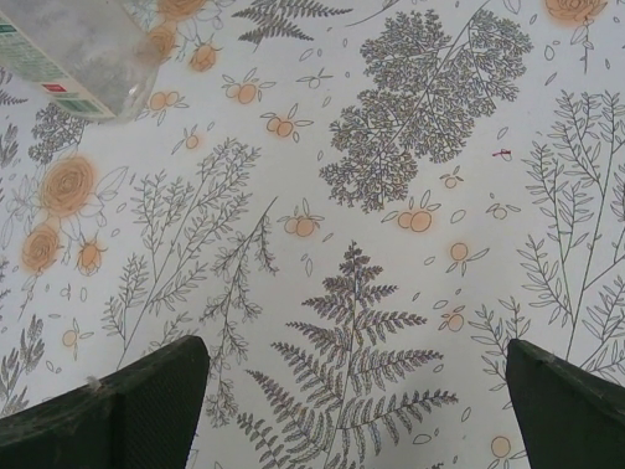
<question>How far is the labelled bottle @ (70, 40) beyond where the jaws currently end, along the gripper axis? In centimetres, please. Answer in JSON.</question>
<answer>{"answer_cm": 17.8}</answer>
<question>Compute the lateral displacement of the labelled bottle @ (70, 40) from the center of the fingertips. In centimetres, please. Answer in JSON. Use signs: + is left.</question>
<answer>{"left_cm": 15.1}</answer>
